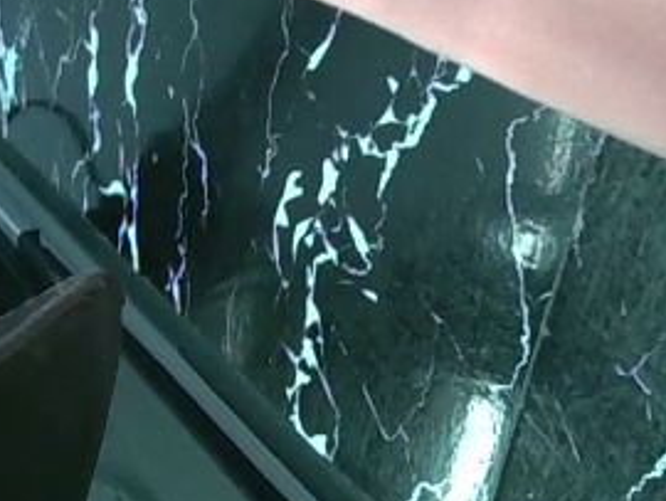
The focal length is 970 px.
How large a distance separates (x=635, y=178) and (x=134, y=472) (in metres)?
0.29

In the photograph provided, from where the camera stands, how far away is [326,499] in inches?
12.92

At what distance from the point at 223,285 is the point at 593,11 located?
0.19m

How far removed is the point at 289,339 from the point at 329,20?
10.5cm

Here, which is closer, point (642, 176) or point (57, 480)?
point (57, 480)

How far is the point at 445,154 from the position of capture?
0.805ft

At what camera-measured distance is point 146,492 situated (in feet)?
1.38

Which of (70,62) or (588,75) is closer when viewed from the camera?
(588,75)

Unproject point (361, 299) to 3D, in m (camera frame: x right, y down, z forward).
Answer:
(0.009, 0.014, 0.284)

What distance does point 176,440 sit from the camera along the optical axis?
0.39 m

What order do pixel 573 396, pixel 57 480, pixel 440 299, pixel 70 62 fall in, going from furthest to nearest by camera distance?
pixel 70 62, pixel 440 299, pixel 573 396, pixel 57 480

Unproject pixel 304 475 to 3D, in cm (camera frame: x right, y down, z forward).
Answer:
(-0.9, 7.5, 33.5)

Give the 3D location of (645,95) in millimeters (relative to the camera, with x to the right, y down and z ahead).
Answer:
(64, -32, 191)

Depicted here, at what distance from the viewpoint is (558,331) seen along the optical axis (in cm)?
22.7

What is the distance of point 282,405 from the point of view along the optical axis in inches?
12.97

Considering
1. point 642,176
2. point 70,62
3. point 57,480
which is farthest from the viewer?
point 70,62

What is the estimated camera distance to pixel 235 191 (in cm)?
32.9

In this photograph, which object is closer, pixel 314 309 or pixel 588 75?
pixel 588 75

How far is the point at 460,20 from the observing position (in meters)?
0.23

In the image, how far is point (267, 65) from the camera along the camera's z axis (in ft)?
0.99

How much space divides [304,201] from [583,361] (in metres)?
0.11

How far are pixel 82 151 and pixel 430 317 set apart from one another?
0.706 feet

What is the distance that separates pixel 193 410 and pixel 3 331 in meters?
0.28
